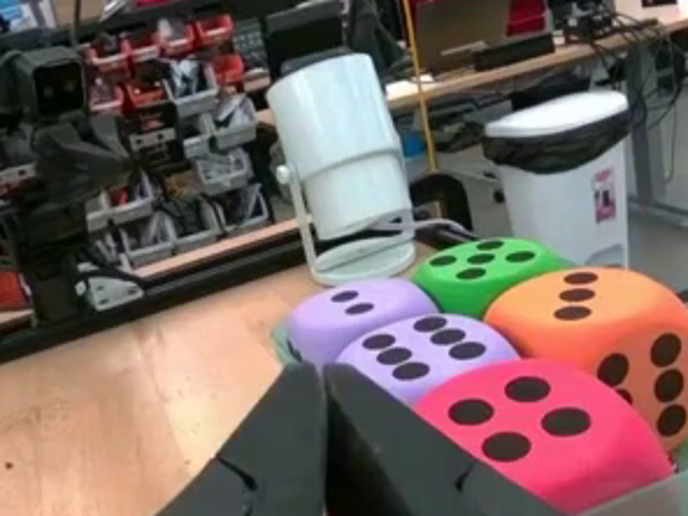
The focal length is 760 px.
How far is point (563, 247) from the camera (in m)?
2.305
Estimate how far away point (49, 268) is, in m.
0.736
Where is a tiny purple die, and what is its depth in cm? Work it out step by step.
Location: (361, 305)
Edges: (291, 344), (412, 283)
Span in the image = √((412 - 291)² + (344 - 283)²) = 136 px
Actual span ≈ 7.9 cm
Depth = focal length · actual span / span in the image = 760 · 7.9 / 136 = 44.1 cm
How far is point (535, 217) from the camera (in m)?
2.302
